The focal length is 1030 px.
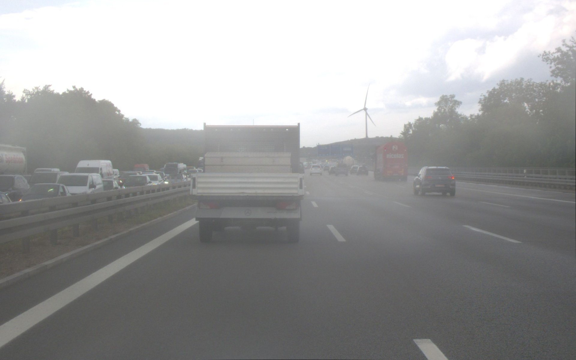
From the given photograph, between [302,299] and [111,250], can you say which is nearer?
[302,299]

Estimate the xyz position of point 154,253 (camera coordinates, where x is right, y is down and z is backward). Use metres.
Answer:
(-2.26, 1.31, -17.59)

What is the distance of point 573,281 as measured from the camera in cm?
1355

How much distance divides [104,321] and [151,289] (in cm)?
248

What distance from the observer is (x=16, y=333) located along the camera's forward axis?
9.20 m

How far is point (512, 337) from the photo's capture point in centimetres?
907

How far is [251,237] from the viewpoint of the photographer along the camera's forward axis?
60.9 ft

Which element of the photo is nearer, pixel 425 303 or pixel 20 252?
pixel 425 303

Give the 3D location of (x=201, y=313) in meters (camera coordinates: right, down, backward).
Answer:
(-0.86, 1.39, -10.45)

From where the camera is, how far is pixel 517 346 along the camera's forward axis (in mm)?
8487

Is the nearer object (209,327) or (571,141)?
(209,327)

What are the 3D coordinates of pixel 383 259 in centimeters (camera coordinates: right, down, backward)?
(158, 134, -1664)

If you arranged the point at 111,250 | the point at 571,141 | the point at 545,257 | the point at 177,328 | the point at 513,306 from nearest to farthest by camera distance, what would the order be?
the point at 177,328
the point at 513,306
the point at 545,257
the point at 111,250
the point at 571,141

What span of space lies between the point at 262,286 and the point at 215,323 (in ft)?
9.18

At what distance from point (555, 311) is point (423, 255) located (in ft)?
22.9

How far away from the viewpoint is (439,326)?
968 cm

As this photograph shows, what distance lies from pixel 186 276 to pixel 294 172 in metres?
5.59

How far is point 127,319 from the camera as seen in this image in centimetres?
1002

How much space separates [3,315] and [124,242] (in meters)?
9.81

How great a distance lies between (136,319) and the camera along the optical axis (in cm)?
1016

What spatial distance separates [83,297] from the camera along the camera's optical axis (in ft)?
38.4

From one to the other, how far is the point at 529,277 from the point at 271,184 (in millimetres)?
4980

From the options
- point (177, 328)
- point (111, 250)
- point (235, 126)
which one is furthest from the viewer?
point (235, 126)
